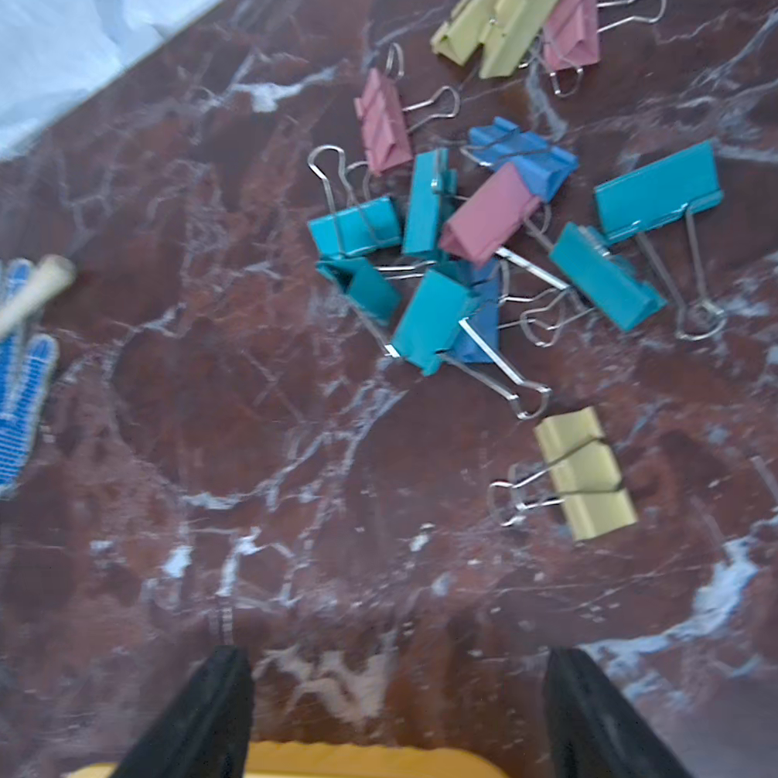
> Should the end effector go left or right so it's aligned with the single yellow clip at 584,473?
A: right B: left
A
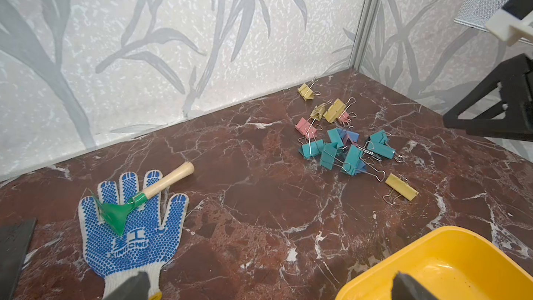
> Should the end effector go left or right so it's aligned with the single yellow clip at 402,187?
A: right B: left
A
